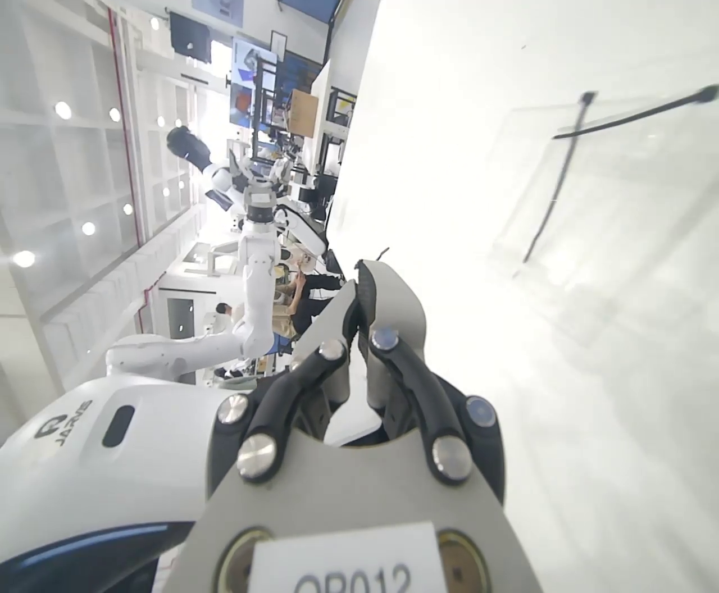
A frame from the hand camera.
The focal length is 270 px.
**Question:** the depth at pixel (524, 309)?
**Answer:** I'd estimate 18.3 cm.

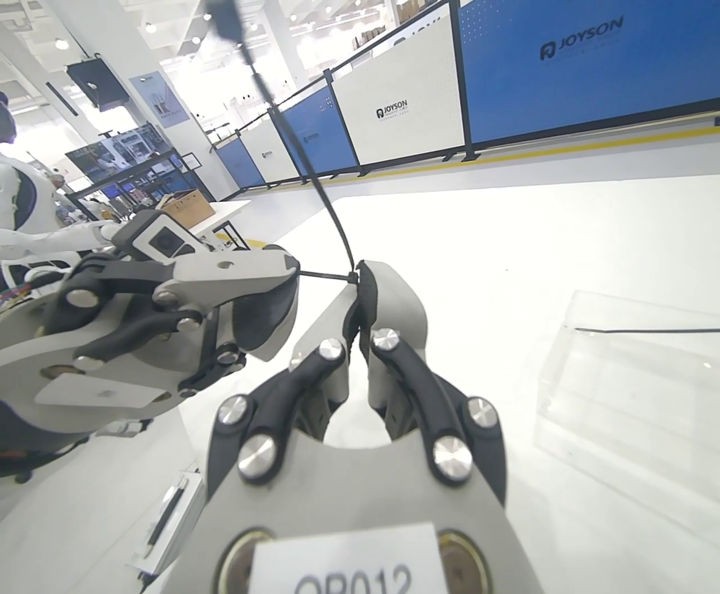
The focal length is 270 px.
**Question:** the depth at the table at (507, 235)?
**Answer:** I'd estimate 34.9 cm.

